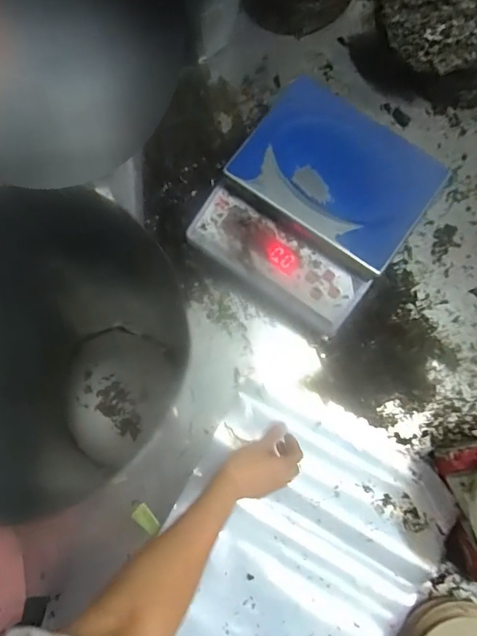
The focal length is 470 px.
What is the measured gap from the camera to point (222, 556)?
0.67 metres

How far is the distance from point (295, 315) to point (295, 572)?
38.0 cm

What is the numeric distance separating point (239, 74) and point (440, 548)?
0.84 meters

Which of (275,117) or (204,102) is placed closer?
(275,117)

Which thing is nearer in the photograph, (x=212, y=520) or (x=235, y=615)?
(x=212, y=520)

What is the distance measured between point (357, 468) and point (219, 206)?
449 mm

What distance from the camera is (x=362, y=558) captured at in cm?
68.9

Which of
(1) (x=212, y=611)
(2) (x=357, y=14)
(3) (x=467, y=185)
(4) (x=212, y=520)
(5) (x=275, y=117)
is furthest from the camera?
(2) (x=357, y=14)

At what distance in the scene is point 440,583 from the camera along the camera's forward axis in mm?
701

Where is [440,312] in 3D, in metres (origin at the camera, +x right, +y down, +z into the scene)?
(0.322, -0.005, 0.806)

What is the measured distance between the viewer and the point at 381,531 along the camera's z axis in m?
0.69

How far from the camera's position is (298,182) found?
0.72 m

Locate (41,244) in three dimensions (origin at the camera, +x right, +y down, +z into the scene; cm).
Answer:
(-19.7, -7.2, 46.1)

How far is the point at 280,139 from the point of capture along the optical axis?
0.74 meters

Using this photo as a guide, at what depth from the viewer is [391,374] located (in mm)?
771

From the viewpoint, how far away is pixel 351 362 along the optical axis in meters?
0.77

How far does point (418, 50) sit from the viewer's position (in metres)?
0.82

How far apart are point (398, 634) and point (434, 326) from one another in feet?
1.51

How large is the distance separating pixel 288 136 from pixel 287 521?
1.868 ft

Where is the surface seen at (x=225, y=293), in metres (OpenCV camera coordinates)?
(-0.023, -0.038, 0.779)

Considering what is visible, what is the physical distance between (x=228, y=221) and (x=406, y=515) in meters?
0.52

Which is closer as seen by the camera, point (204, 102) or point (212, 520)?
point (212, 520)

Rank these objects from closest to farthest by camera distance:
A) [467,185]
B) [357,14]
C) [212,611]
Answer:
[212,611]
[467,185]
[357,14]
